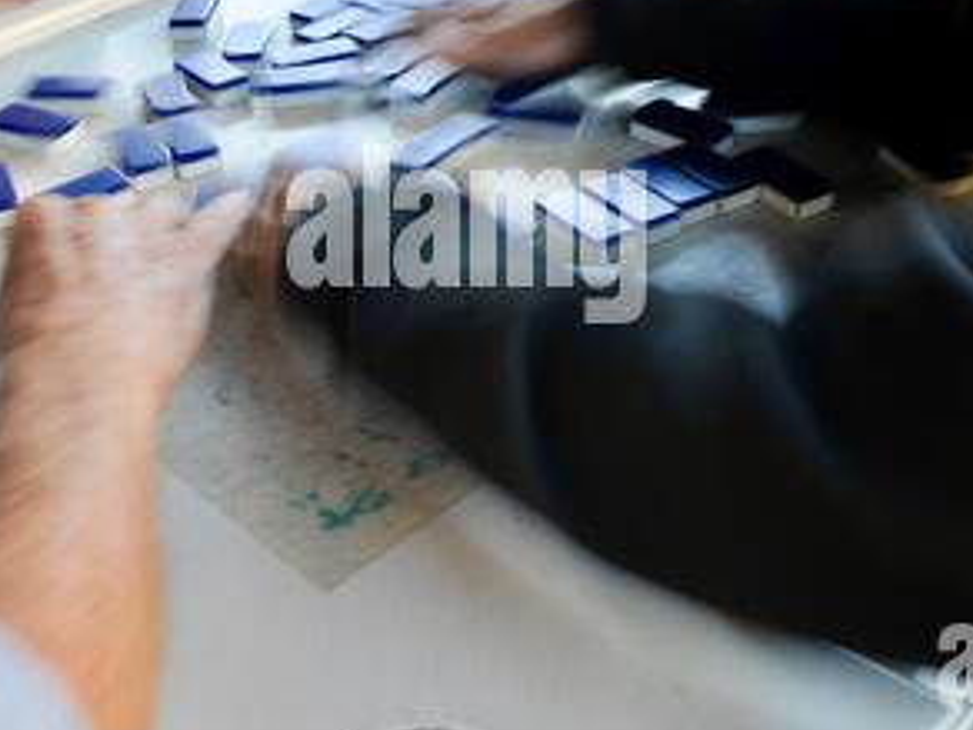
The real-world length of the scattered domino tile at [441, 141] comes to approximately 5.0 cm.
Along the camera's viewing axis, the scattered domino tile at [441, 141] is 93.1 cm out.
